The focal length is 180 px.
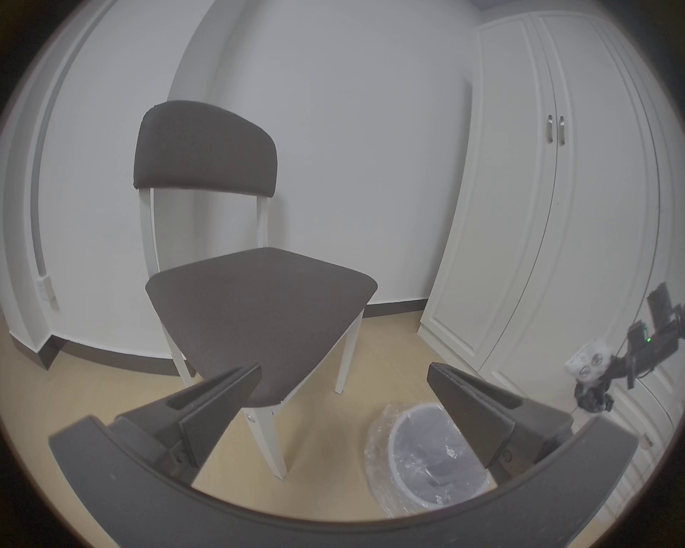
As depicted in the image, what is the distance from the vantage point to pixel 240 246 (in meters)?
0.663

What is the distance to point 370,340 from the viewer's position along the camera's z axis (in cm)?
88.6

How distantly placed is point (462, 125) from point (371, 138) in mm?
659

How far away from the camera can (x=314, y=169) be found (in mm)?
656

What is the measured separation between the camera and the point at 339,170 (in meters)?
0.692

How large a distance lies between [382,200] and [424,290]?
0.681 m

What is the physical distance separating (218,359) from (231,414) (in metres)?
0.121

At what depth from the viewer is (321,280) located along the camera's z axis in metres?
0.374

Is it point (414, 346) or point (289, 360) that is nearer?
point (289, 360)

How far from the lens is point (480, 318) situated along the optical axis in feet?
2.070

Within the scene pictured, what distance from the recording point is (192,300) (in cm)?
22.9

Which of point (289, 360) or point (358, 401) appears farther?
point (358, 401)

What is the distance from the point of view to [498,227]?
0.554 metres

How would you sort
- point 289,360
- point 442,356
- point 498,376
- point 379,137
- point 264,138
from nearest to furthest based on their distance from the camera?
point 289,360, point 264,138, point 498,376, point 379,137, point 442,356

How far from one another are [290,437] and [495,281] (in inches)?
34.21

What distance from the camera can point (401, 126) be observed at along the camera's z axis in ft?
2.253

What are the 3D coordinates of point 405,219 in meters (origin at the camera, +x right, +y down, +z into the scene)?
(0.322, -0.284, 0.897)

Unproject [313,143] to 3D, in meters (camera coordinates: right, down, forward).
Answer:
(-0.112, -0.505, 0.614)

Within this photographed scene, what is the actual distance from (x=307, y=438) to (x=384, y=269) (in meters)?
0.814

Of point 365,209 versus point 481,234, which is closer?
point 481,234

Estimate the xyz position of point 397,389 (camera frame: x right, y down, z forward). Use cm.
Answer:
(21.5, 44.1, 62.6)

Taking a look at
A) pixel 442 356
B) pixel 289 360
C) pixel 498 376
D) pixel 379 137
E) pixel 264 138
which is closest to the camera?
pixel 289 360

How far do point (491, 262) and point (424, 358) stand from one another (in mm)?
531
